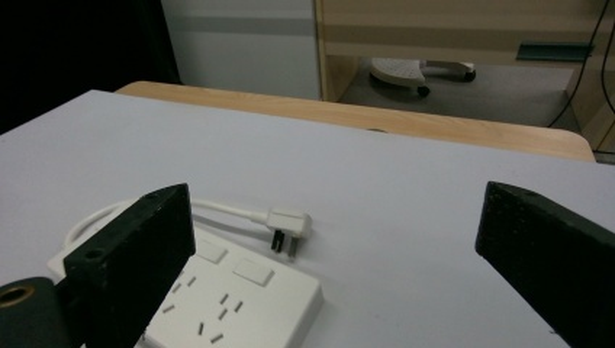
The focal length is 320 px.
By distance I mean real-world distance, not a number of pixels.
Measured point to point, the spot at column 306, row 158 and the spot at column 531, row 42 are 1.21m apart.
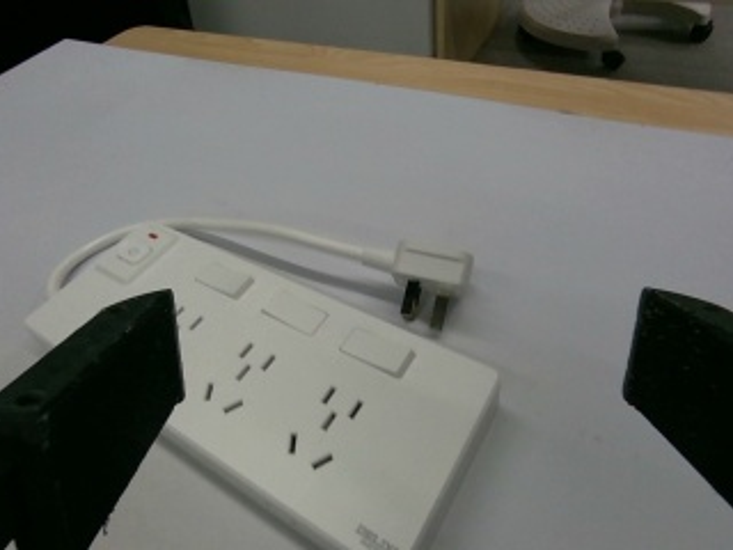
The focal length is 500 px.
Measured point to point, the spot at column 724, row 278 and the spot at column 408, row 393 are 0.17m apart.
